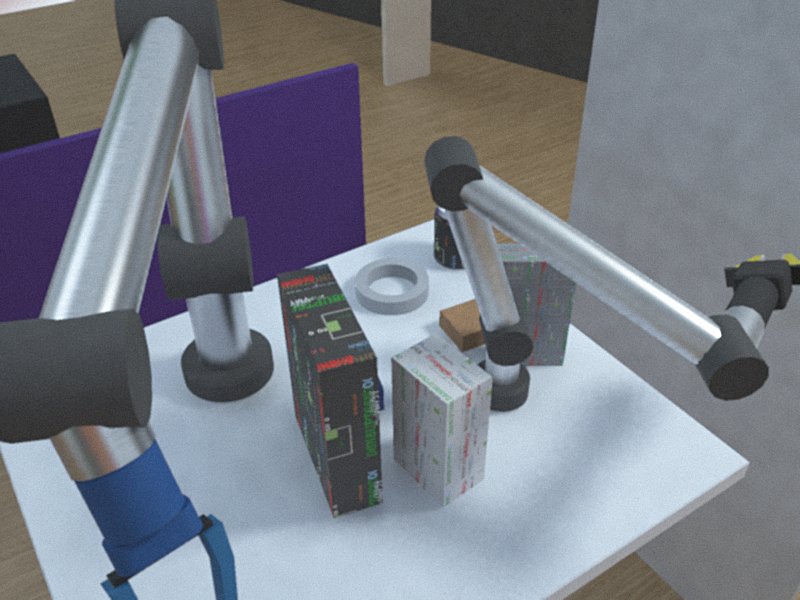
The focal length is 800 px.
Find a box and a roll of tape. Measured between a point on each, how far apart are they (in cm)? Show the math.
Box: at (440, 417), depth ~ 81.6 cm
Roll of tape: at (392, 301), depth ~ 114.7 cm
Offset across the image ~ 12.8 cm
Depth offset = 114.7 - 81.6 = 33.1 cm
Total distance = sqrt(offset across the image**2 + depth offset**2) = sqrt(12.8**2 + 33.1**2) = 35.5 cm
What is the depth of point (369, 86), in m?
3.798
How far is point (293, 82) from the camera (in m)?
1.369
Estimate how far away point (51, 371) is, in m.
0.557
